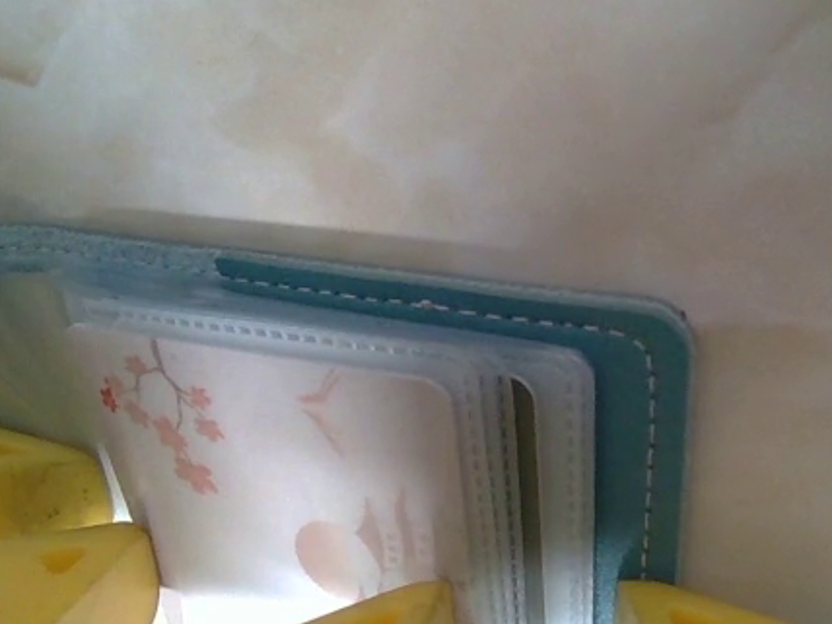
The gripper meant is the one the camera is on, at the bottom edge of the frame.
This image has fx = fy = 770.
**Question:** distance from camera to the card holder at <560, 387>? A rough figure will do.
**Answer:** The depth of the card holder at <560, 387> is 8 centimetres.

